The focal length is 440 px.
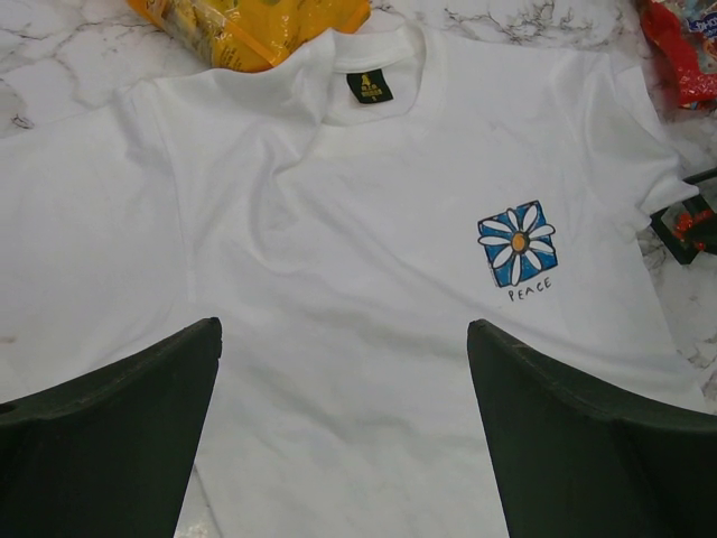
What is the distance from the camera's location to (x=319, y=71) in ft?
1.103

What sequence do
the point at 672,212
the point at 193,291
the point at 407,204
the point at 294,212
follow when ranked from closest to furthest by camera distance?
the point at 193,291 < the point at 294,212 < the point at 407,204 < the point at 672,212

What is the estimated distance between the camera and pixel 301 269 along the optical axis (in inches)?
14.11

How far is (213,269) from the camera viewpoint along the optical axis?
337 mm

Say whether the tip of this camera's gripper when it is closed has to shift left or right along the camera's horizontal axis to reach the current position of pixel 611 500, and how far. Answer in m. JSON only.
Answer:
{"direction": "right", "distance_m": 0.044}

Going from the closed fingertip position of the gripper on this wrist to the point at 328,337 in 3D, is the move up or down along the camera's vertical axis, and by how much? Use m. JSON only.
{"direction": "down", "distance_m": 0.033}

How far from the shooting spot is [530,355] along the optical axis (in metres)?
0.108

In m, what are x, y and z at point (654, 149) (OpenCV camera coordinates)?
(0.328, -0.140, 0.486)

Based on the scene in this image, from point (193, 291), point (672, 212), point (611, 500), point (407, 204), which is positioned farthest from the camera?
point (672, 212)

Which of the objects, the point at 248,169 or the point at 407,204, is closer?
the point at 248,169

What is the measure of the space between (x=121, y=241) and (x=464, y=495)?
34.4 centimetres

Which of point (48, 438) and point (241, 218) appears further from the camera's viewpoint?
point (241, 218)

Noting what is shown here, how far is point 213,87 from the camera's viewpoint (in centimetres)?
34.1

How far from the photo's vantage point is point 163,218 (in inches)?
13.00

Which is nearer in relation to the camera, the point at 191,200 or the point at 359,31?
the point at 191,200

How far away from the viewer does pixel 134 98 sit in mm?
326

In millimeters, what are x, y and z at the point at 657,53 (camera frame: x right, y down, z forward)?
(369, -276, 542)

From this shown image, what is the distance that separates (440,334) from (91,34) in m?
0.374

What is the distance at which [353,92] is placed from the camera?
39.8 cm

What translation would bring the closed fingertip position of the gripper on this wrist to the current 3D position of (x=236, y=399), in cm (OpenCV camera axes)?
(-8.8, 7.6, 18.1)

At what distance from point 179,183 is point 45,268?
0.110 meters

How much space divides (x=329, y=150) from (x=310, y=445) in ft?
0.800

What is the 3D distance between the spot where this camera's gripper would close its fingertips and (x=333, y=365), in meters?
0.212

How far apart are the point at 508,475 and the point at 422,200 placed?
31.6cm

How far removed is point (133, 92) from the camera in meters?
0.325

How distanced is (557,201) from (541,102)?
10.8cm

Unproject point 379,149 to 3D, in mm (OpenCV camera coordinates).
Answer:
(16, -112, 395)
